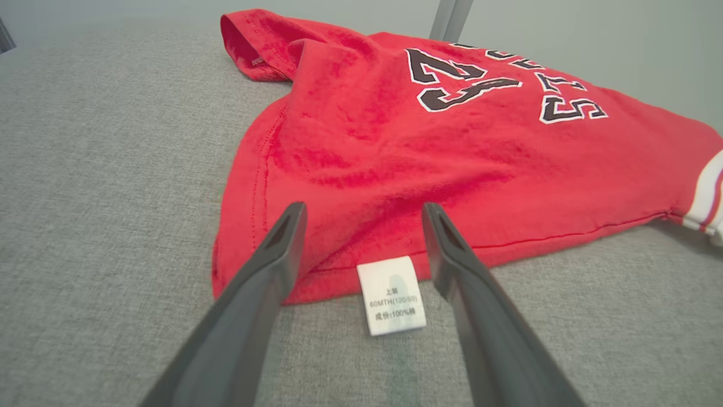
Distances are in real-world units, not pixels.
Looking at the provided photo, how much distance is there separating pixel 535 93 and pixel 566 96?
3.2 cm

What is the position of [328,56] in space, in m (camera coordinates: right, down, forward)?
(-0.023, -0.106, 0.204)

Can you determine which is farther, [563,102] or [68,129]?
[563,102]

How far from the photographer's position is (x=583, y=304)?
15.0 cm

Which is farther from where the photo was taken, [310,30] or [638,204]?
[310,30]

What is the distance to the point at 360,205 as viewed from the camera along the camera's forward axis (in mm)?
146

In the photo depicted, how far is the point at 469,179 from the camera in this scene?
175 mm

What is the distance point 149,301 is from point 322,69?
0.17m

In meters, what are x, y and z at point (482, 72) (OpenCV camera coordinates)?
(0.105, -0.114, 0.249)

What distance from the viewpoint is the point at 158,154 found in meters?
0.17

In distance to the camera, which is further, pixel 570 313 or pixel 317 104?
pixel 317 104

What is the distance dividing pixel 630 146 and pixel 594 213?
88 mm

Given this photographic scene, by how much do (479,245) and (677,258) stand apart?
0.467ft

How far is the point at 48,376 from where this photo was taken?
96 mm

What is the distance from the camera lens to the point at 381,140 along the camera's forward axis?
18.6cm

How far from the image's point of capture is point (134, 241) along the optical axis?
0.13 meters

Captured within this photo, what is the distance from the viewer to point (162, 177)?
0.15 m

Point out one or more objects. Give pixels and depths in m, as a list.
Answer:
- white label (391, 297): 0.127 m
- hem (331, 283): 0.133 m
